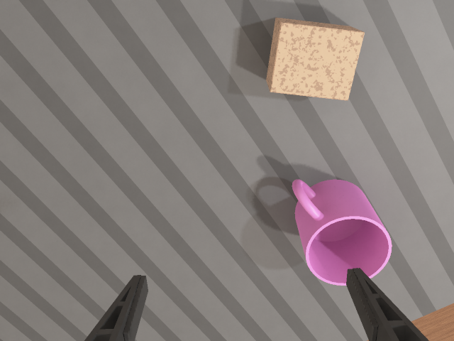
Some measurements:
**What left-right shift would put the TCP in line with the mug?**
12.8 cm to the right

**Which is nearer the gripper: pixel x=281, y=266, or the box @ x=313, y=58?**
the box

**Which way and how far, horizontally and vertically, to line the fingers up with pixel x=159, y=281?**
9.7 cm to the left, 22.7 cm down

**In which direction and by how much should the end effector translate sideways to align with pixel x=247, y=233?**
1.5 cm to the right

